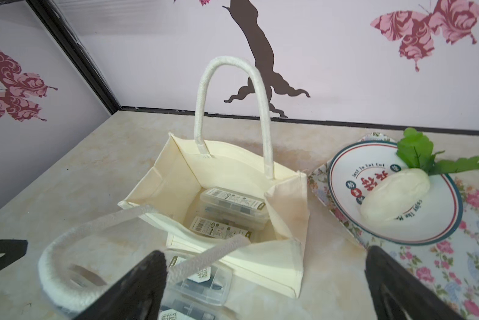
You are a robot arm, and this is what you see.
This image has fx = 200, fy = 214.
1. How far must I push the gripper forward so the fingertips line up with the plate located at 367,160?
0.293m
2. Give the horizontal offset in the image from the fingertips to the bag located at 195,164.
Left: 0.125m
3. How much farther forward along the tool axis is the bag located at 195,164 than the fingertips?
0.238m
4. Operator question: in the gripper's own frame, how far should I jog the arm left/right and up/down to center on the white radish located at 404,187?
Right: 0.212m / down: 0.108m
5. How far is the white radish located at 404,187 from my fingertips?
0.307m
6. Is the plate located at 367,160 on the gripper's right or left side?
Right
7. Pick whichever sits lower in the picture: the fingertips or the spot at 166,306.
The spot at 166,306
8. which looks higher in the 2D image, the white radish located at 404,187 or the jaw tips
The white radish located at 404,187
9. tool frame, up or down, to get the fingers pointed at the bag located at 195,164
Down
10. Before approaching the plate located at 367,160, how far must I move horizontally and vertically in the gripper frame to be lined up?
Right: 0.202m / down: 0.123m
